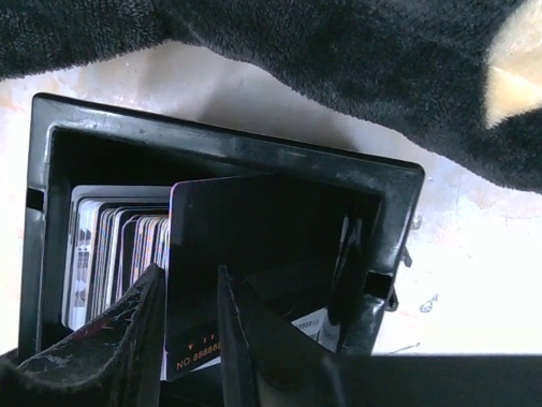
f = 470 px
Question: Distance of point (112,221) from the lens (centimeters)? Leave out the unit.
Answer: 15

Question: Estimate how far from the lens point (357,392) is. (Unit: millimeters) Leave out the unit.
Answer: 35

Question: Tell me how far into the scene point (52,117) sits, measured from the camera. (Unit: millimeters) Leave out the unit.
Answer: 148

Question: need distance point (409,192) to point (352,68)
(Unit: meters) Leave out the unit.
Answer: 0.04

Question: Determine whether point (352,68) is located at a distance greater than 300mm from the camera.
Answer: no

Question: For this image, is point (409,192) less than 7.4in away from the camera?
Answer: yes

